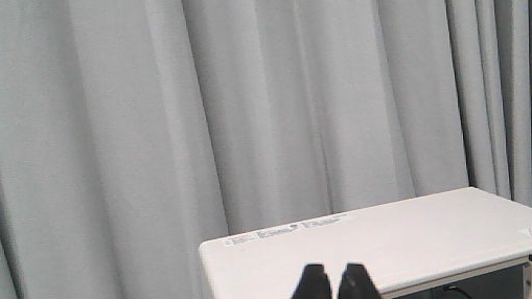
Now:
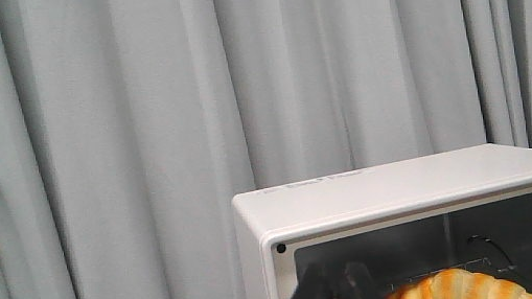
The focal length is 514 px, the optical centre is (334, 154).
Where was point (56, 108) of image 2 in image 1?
[9, 136]
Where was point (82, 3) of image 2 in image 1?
[39, 21]
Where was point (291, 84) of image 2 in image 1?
[267, 112]
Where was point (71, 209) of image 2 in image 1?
[23, 244]
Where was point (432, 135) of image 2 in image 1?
[413, 164]
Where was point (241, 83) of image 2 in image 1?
[215, 108]
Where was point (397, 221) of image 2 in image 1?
out of view
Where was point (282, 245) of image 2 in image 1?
out of view
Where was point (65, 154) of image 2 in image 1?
[17, 185]
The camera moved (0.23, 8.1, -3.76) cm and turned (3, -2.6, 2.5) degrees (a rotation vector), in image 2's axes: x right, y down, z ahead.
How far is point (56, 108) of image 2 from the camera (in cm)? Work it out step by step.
Same point in image 1: (9, 136)
Lens distortion: small
Without the rotation = (9, 136) rotated by (-3, 2.6, -2.5) degrees = (41, 176)
Disparity in y = 176 - 108 = 68 px
Pixels from centre = 176 - 154 = 22 px
Depth = (focal length * move down - pixels from centre * move ahead) / disparity = (514 * 8.1 - 22 * (-3.76)) / 68 = (4163.4 - (-82.72)) / 68 = 4246.12 / 68 = 62.4 cm
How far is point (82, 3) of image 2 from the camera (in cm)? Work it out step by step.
Same point in image 1: (39, 21)
Lens distortion: small
Without the rotation = (39, 21) rotated by (-3, 2.6, -2.5) degrees = (68, 64)
Disparity in y = 64 - 3 = 61 px
Pixels from centre = 64 - 154 = -90 px
Depth = (focal length * move down - pixels from centre * move ahead) / disparity = (514 * 8.1 - (-90) * (-3.76)) / 61 = (4163.4 - 338.4) / 61 = 3825 / 61 = 62.7 cm
